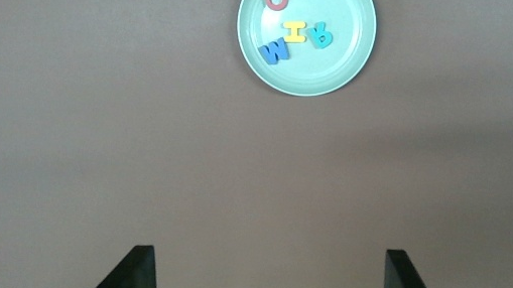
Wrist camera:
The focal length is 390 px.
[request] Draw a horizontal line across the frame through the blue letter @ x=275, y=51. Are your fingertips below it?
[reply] Yes.
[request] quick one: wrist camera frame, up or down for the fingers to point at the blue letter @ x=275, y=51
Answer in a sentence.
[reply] Shift up, then it points at the blue letter @ x=275, y=51.
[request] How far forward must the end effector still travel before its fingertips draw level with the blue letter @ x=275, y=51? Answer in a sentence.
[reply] It's 43 cm.
